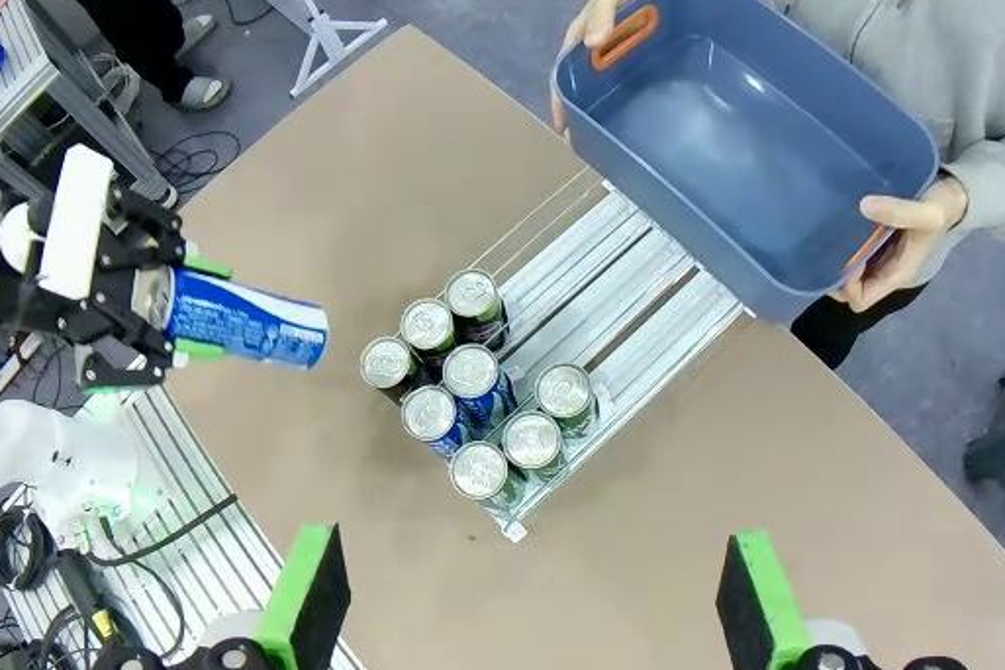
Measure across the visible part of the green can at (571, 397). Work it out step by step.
Actual size: about 4.7 cm
Edges: (550, 416), (590, 382)
Size in pixels = sqrt((590 - 550)^2 + (416 - 382)^2) = 52 px
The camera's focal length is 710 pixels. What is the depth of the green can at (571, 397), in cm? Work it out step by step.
Depth = focal length * actual size / size in pixels = 710 * 4.7 / 52 = 64.2 cm
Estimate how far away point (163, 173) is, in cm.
207.4
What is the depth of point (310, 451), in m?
0.790
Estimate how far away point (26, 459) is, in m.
0.736
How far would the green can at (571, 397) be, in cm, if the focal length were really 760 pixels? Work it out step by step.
Depth = focal length * actual size / size in pixels = 760 * 4.7 / 52 = 68.7 cm
